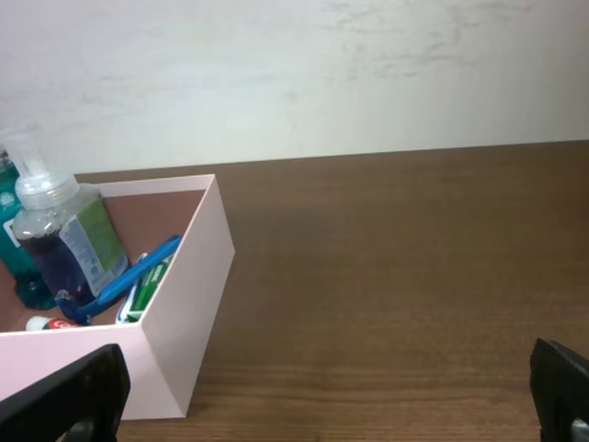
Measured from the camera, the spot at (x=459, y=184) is 50 cm away.
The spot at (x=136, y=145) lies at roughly 66 cm from the camera.
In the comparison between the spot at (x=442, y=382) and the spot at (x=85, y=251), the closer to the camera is the spot at (x=442, y=382).
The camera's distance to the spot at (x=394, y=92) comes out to 56 cm.
